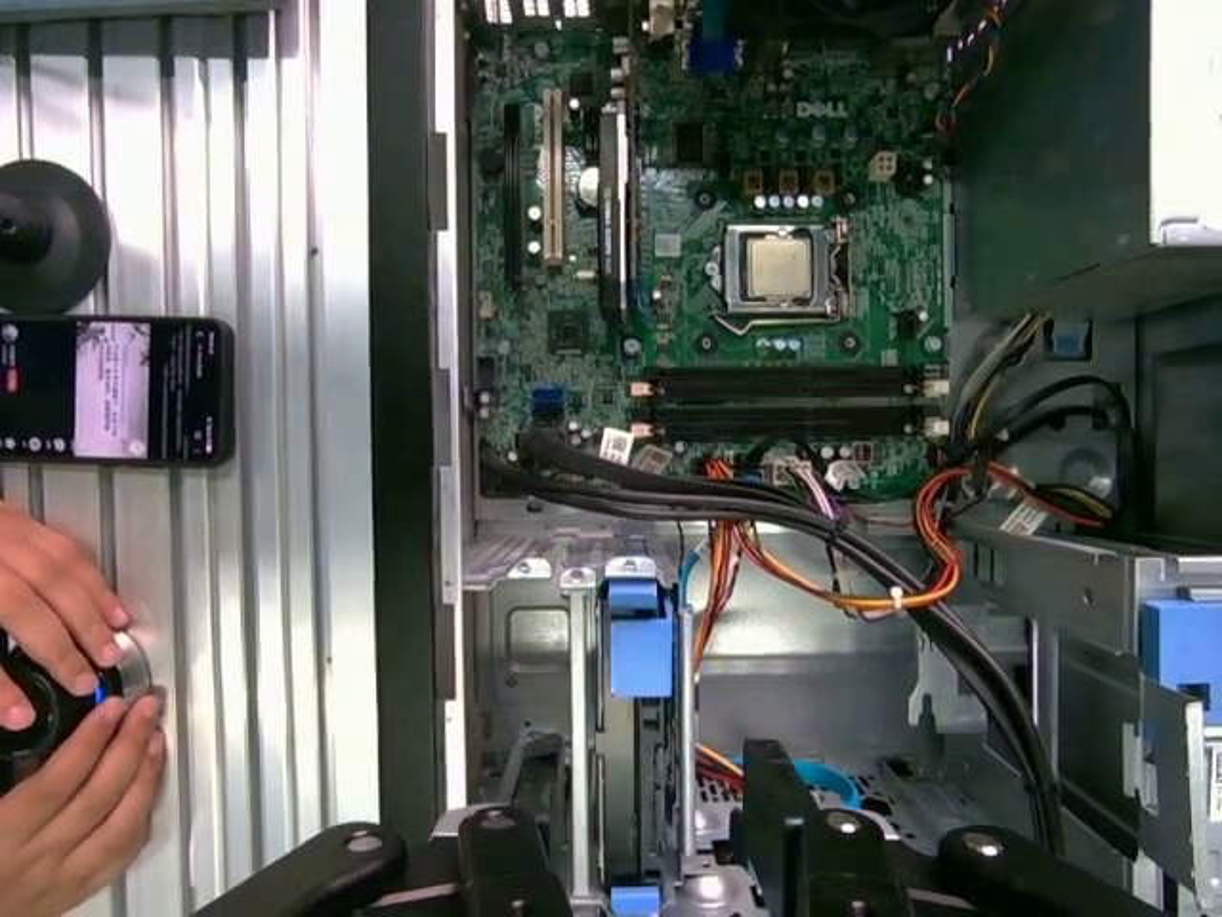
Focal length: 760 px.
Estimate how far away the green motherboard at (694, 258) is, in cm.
39.5
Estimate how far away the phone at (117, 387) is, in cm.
40.4
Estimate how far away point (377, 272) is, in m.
0.24
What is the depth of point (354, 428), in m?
0.41
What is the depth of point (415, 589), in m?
0.24
